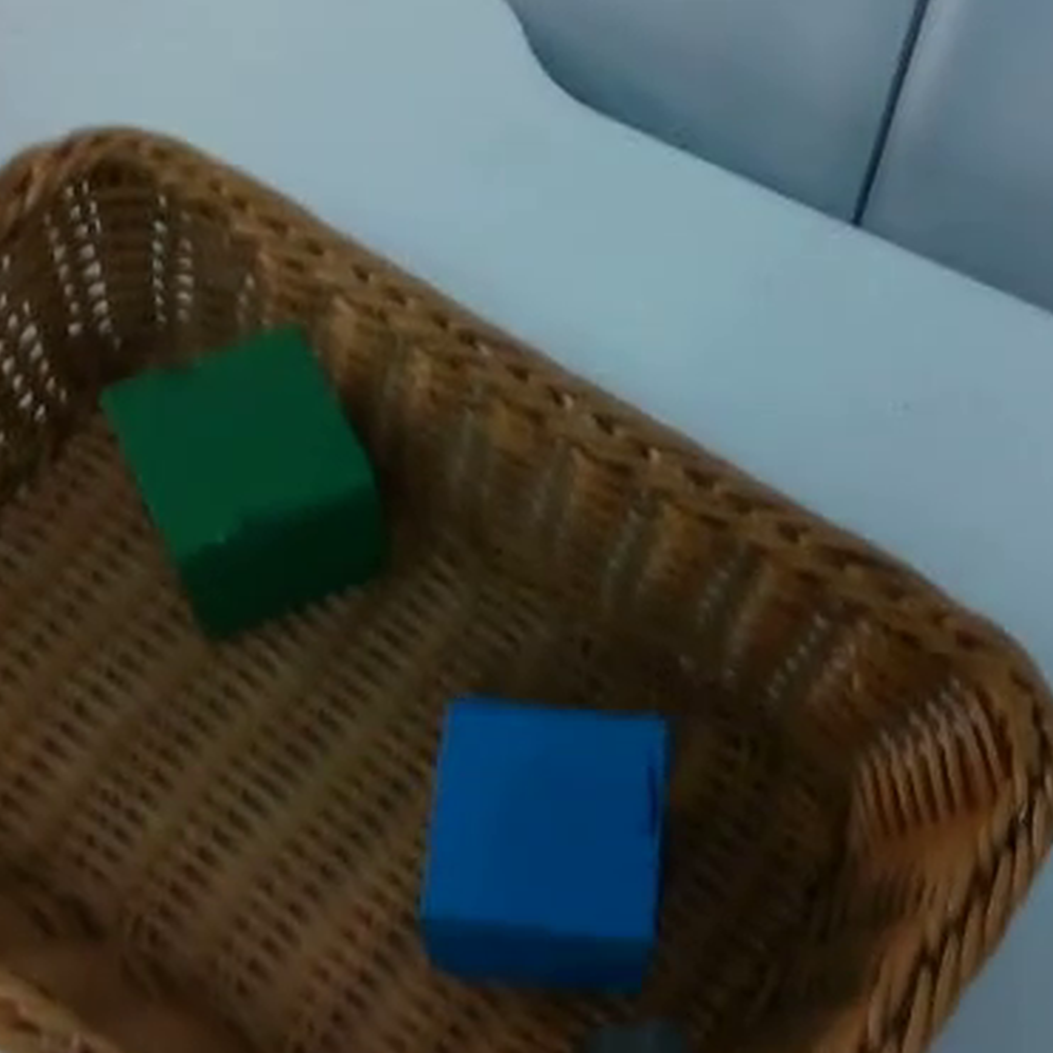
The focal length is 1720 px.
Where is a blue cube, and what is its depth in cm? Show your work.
Pixel: (546, 816)
Opposite edges: (430, 834), (659, 857)
Size in pixels = √((659 - 430)² + (857 - 834)²) = 230 px
Physical size ≈ 4.8 cm
Distance = focal length × physical size / size in pixels = 1720 × 4.8 / 230 = 35.9 cm
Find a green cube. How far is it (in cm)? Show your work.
Pixel: (251, 469)
Opposite edges: (202, 359), (308, 601)
Size in pixels = √((308 - 202)² + (601 - 359)²) = 264 px
Physical size ≈ 6.4 cm
Distance = focal length × physical size / size in pixels = 1720 × 6.4 / 264 = 41.7 cm
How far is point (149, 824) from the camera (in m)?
0.41
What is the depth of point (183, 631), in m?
0.43
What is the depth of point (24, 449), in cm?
44.8
